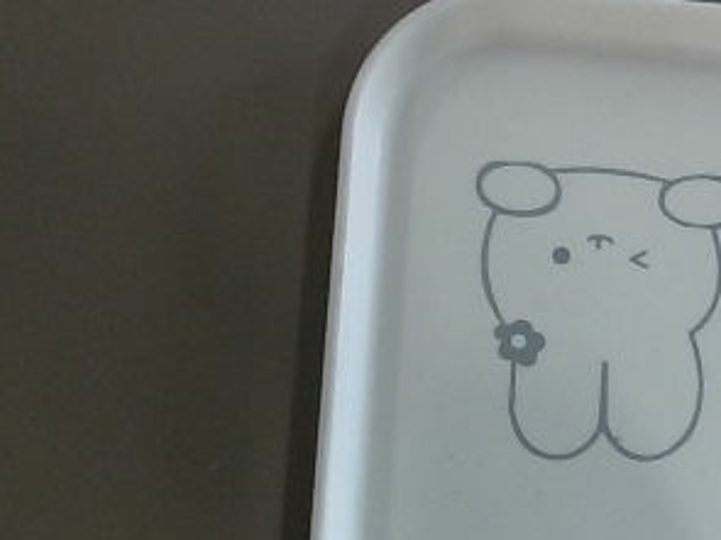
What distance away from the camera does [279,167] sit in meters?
0.247

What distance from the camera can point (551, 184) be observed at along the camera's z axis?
24.5 cm

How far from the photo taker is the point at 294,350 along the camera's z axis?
0.243 meters

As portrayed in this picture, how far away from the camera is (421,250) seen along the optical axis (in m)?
0.244

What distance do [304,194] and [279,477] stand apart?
0.193 ft

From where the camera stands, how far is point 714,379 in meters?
0.241

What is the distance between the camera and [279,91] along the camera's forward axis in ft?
0.816

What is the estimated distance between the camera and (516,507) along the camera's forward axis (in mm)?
238

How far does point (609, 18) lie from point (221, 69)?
0.280 ft

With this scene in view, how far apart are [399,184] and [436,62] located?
28 mm

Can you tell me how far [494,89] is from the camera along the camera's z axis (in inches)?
9.74

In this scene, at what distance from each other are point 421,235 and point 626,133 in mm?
51

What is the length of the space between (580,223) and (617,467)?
53 millimetres

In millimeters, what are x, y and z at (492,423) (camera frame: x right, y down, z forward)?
(28, 32, 240)

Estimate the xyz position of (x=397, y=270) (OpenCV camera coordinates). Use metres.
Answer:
(0.008, 0.000, 0.243)

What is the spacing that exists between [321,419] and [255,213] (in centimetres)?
4.7

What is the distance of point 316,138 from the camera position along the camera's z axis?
0.812ft

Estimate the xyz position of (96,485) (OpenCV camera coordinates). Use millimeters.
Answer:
(-52, 43, 240)
